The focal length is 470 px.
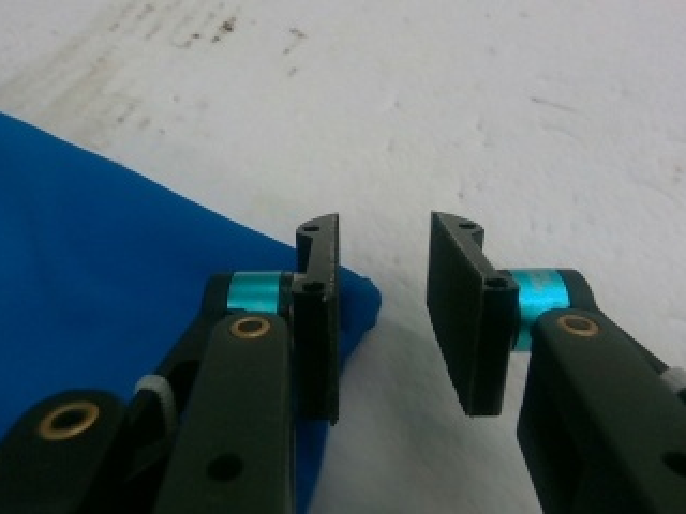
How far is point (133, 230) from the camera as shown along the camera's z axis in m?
0.143

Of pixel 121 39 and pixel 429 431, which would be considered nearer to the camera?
pixel 429 431

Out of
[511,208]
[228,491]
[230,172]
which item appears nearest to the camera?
[228,491]

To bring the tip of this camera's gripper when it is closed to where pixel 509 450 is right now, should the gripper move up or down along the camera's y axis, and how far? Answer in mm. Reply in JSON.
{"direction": "down", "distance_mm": 35}

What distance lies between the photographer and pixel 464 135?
14.3 cm

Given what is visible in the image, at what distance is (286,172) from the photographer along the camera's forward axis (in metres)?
0.146

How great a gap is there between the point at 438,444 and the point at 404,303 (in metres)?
0.034

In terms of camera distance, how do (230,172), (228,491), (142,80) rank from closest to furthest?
(228,491) → (230,172) → (142,80)

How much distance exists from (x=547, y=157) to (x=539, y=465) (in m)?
0.095

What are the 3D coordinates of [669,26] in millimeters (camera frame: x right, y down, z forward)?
(108, -76, 154)

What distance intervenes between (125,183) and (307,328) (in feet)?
0.348

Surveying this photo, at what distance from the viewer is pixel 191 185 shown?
0.149 meters

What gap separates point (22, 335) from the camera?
13.5cm

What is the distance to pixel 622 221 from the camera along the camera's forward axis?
0.399 feet

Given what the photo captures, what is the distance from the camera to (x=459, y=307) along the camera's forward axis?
83 millimetres

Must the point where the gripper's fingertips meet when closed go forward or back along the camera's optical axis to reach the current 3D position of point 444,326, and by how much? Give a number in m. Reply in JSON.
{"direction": "back", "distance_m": 0.022}

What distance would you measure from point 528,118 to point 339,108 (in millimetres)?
60

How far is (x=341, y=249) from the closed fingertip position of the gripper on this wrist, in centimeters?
2.1

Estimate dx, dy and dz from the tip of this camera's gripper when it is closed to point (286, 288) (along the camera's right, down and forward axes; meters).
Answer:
(-0.018, -0.001, -0.030)

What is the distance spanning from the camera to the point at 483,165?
137 mm

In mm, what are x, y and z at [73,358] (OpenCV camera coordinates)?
(-74, 28, 127)

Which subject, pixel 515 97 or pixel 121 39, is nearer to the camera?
pixel 515 97

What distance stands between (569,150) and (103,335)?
0.143m

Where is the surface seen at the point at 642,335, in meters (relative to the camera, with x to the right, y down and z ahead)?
(0.069, 0.018, 0.107)

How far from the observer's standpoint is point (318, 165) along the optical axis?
0.478ft

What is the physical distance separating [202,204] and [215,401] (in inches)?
3.74
